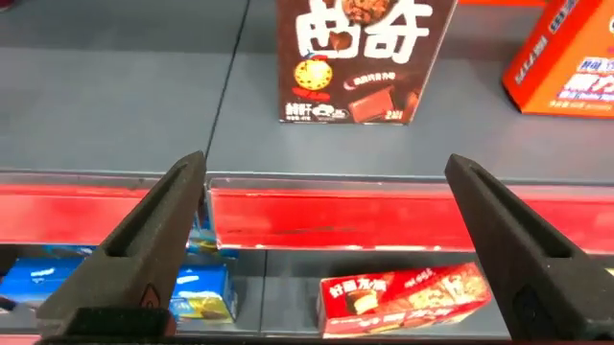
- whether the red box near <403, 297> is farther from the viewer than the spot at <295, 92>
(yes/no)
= Yes.
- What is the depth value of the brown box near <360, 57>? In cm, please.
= 18.2
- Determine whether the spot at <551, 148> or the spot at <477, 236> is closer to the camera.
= spot at <477, 236>
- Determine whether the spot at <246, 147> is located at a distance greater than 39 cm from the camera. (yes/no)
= No.
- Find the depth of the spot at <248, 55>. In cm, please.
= 26.5
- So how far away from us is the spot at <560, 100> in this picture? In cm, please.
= 22.3
